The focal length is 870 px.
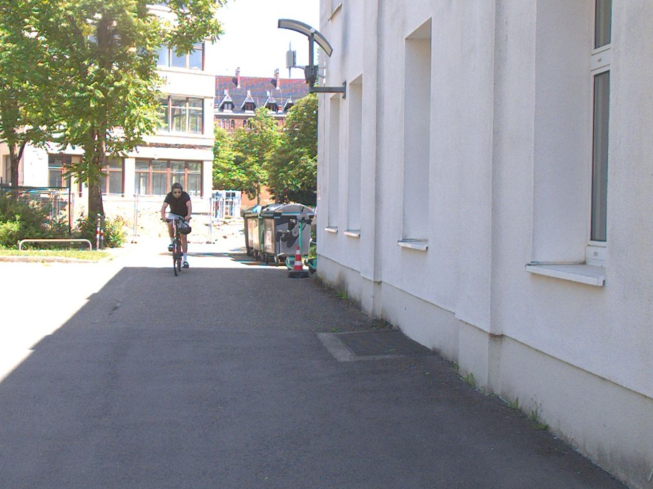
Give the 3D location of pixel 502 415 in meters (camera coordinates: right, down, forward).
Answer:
(1.26, 1.17, 6.39)

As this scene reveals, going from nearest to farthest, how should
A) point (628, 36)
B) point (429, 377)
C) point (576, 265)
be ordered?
point (628, 36), point (576, 265), point (429, 377)

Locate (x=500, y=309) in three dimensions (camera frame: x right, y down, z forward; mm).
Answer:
(1346, 482, 6847)

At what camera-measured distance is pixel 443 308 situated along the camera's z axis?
856 cm

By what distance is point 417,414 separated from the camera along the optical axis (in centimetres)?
641

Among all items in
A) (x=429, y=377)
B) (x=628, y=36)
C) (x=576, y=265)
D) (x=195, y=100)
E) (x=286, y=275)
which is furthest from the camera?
(x=195, y=100)

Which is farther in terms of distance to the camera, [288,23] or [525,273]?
[288,23]

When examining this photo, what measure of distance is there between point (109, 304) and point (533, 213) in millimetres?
8039

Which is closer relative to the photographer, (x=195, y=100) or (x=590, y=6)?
(x=590, y=6)

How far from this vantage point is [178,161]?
195 feet

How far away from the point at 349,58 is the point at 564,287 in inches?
341

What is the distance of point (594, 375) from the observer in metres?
5.40

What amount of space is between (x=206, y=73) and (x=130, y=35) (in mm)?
33842

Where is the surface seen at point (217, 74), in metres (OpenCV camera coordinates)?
(-7.59, -11.27, 59.74)

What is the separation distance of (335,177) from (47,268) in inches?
281

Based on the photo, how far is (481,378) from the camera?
7.17 meters

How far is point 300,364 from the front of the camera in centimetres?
827

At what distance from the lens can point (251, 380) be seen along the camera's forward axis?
24.7 feet

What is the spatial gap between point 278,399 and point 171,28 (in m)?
21.0

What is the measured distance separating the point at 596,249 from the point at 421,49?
4.47 m

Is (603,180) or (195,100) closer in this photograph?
(603,180)

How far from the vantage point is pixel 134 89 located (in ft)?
83.2

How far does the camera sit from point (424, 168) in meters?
10.1
